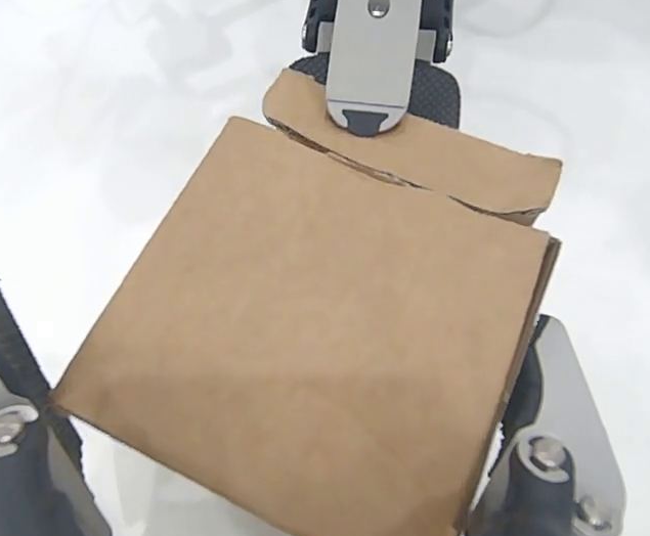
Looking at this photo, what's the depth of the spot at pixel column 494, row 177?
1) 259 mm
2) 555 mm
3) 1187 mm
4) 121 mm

4) 121 mm

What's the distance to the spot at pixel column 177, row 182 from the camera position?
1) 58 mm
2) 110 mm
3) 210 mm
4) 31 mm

3) 210 mm

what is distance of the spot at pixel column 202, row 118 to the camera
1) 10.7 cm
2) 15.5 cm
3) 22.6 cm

3) 22.6 cm

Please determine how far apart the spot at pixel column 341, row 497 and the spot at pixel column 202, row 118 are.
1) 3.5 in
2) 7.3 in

2) 7.3 in

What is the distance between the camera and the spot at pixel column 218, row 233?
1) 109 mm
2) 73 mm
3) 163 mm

1) 109 mm

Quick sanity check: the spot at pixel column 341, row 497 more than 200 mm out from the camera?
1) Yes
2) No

2) No

